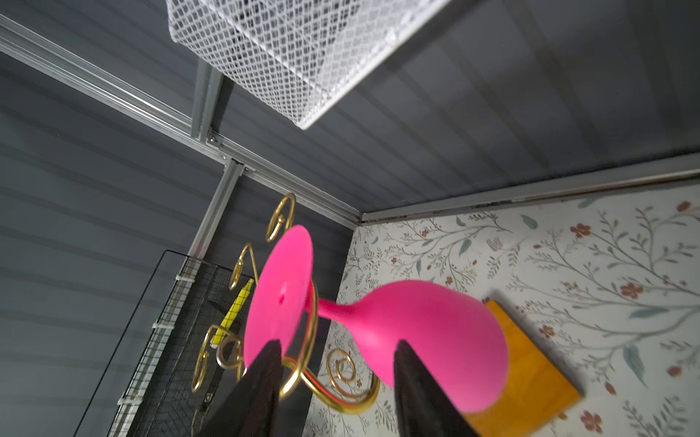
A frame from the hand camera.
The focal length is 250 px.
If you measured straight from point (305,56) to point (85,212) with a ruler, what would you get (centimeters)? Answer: 55.7 centimeters
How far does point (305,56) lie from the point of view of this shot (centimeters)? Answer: 14.7 centimeters
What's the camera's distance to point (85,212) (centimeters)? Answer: 45.8 centimeters
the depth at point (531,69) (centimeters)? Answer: 24.4 centimeters
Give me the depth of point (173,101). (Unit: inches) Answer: 19.4 inches
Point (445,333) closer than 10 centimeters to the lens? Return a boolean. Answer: false
